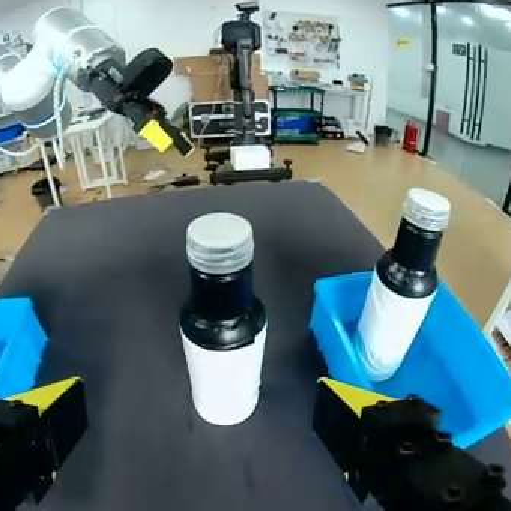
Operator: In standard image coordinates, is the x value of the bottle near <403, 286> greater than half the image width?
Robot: yes
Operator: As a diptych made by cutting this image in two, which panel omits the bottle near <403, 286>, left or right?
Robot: left
